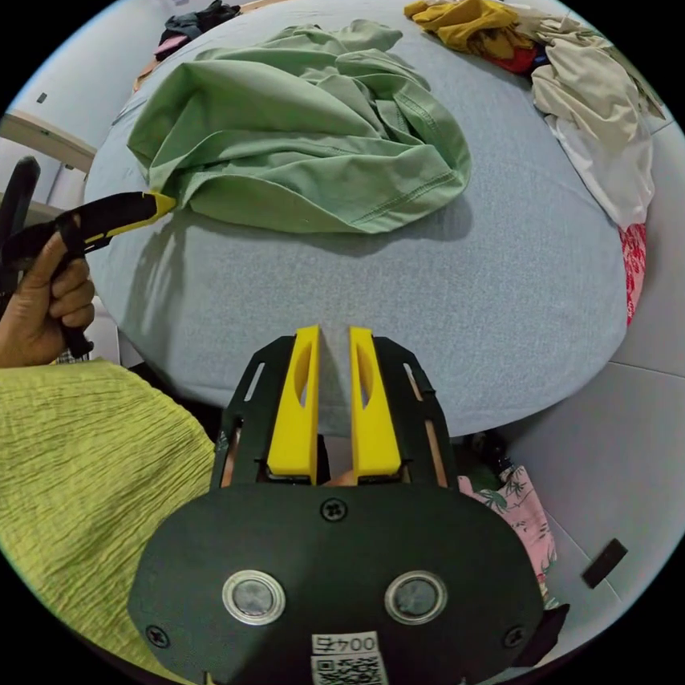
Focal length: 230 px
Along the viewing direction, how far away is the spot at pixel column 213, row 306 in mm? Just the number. 239
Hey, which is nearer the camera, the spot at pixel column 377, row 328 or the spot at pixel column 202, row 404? spot at pixel column 377, row 328
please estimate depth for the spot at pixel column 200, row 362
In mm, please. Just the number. 253
